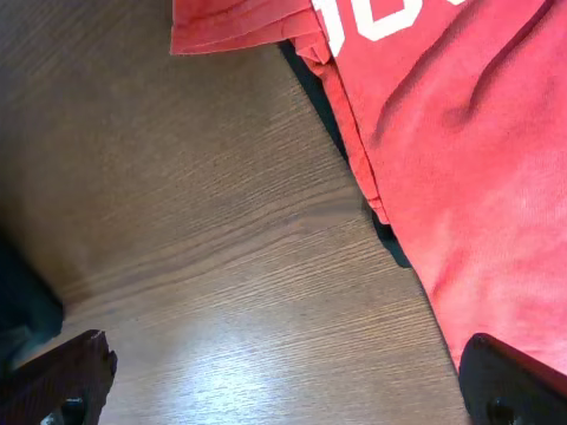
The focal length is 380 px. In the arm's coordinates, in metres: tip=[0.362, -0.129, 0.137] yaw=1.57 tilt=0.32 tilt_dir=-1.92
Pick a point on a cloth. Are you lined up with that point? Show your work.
Cloth: at (497, 95)
Where the gripper would land: (360, 196)
Offset right in the image ≈ 0.059 m
Offset up in the image ≈ 0.060 m
Image right, in the arm's axes = (cos(yaw), sin(yaw)) = (cos(1.57), sin(1.57)) = (0.001, 1.000)
Image up, in the arm's axes = (-sin(yaw), cos(yaw)) = (-1.000, 0.001)
Move = offset right * image right + offset up * image up = 0.059 * (0.001, 1.000) + 0.060 * (-1.000, 0.001) = (-0.060, 0.059) m
Target = tip + move = (0.362, -0.129) + (-0.060, 0.059) = (0.302, -0.070) m
Length of the move = sqrt((-0.060)^2 + 0.059^2) = 0.084 m
Lined up (within 0.02 m)? 0.084 >= 0.02, so no
